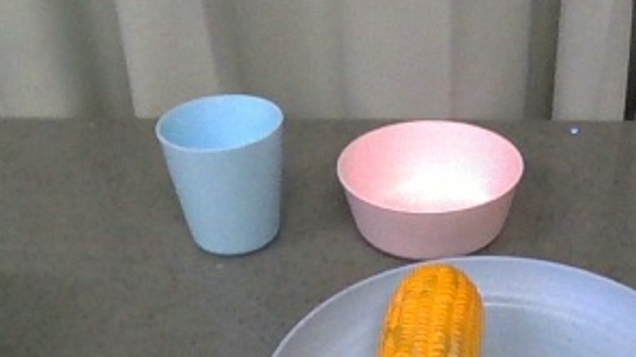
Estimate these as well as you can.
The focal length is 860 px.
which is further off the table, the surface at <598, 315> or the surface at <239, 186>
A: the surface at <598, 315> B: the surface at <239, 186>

B

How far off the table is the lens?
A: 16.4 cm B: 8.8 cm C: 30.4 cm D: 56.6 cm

C

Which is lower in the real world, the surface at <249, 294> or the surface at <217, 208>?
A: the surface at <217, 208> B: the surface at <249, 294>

B

